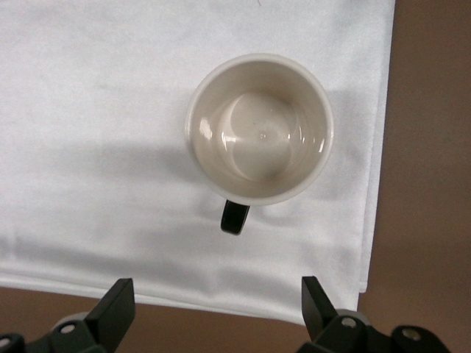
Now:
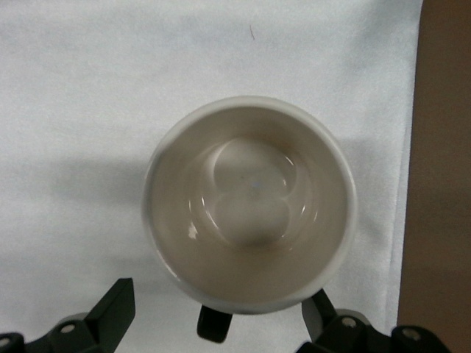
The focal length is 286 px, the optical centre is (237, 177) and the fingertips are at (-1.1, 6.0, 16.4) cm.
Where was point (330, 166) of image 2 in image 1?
[319, 110]
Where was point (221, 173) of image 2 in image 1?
[236, 121]
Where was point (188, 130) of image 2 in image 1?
[212, 84]
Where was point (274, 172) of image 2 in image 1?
[279, 119]
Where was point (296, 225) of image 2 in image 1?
[295, 160]
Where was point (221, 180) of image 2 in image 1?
[237, 127]
